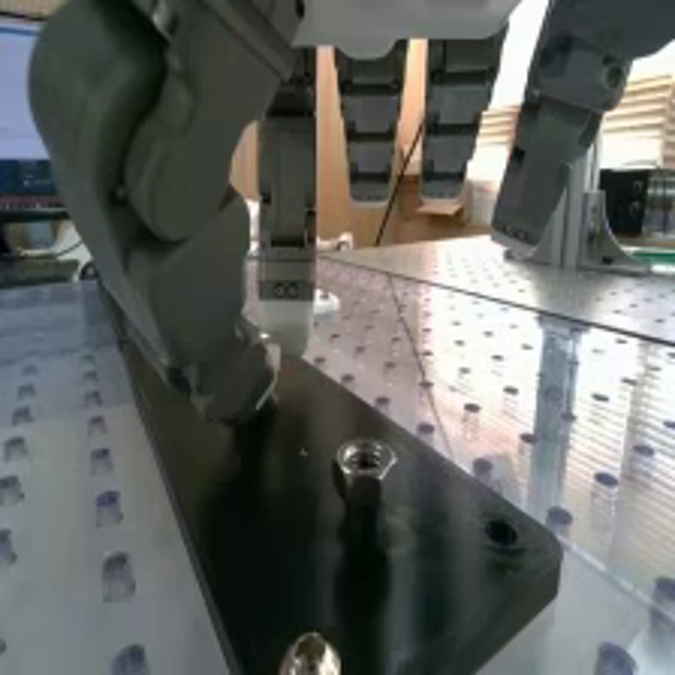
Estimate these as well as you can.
In reality, the larger nut at column 363, row 468 is 0.4 inches wide.
Judging by eye, the larger nut at column 363, row 468 is 3.7 inches from the camera.
